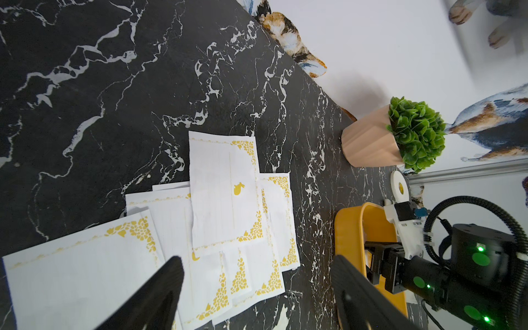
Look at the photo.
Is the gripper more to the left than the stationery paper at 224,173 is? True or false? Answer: False.
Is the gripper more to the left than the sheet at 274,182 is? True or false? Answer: True.
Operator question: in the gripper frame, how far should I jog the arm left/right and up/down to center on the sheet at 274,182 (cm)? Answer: Right by 2.6cm, down by 8.3cm.
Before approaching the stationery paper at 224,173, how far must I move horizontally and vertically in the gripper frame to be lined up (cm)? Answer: Left by 4.6cm, down by 4.0cm.
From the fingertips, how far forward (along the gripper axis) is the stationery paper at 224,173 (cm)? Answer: 15.5cm.
